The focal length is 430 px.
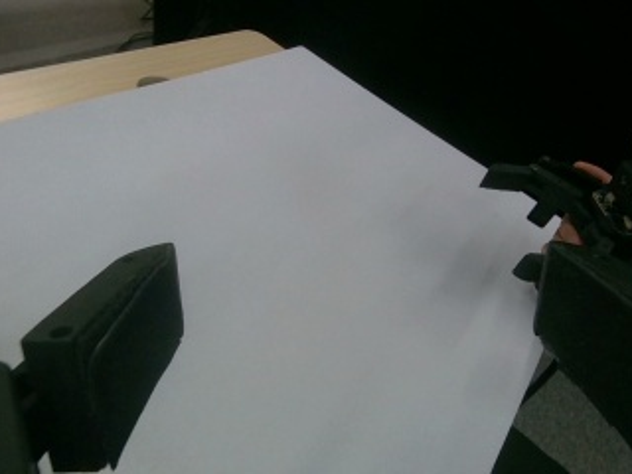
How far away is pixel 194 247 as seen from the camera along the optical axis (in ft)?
1.18

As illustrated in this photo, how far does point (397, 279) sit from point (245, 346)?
160 mm

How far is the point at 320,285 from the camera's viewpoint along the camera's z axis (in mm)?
372

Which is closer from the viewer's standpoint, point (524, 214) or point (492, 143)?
point (524, 214)

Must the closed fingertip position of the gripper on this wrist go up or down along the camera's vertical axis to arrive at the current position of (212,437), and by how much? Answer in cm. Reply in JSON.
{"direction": "down", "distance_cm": 11.9}

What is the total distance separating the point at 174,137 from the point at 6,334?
0.24 meters

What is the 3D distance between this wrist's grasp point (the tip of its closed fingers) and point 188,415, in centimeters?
21.3

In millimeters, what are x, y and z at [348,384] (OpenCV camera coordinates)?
(24, 109, 319)

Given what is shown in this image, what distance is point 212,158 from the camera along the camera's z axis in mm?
439

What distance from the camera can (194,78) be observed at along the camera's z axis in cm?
52.8

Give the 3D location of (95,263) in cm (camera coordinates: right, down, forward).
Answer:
(-16.7, 2.0, 32.5)

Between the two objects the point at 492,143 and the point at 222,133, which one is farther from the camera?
the point at 492,143

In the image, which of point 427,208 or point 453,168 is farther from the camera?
point 453,168

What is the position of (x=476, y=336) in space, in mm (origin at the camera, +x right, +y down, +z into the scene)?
(145, 90, 384)

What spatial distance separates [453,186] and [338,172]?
151mm

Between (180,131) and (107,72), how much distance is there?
0.512ft

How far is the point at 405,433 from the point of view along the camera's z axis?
30.6 cm

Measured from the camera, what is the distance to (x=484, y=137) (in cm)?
84.8

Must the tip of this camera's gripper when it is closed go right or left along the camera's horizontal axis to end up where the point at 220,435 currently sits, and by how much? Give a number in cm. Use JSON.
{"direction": "left", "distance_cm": 7.0}

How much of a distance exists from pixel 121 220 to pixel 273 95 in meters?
0.28

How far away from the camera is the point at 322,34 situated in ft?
3.20

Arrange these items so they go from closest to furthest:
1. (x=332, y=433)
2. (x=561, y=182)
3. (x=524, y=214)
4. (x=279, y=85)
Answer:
1. (x=332, y=433)
2. (x=561, y=182)
3. (x=524, y=214)
4. (x=279, y=85)

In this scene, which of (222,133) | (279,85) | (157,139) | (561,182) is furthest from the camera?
(279,85)

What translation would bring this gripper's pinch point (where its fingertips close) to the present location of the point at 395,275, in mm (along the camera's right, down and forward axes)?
(66, 29, 292)

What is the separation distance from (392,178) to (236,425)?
0.33 metres

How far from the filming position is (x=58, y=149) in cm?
38.8

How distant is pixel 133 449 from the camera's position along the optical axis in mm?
252
